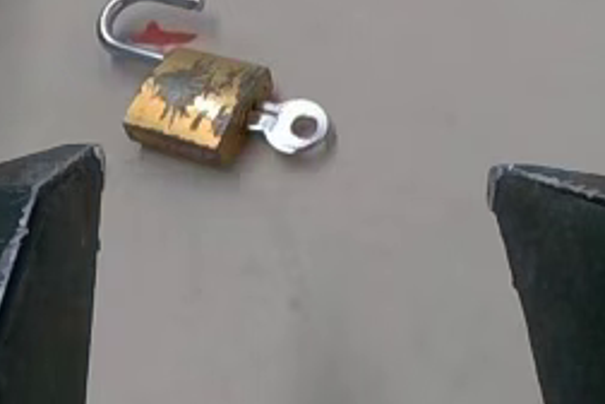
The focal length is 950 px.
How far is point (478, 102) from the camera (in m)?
0.182
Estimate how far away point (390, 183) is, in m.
0.175
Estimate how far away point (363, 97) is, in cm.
18.8
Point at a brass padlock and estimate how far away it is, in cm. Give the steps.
Location: (200, 104)
Edges: (148, 145), (228, 59)
Apparent size = √((228 - 148)² + (145 - 59)²) = 117 px
Physical size ≈ 2.5 cm
Depth = focal length × physical size / apparent size = 950 × 2.5 / 117 = 20.3 cm
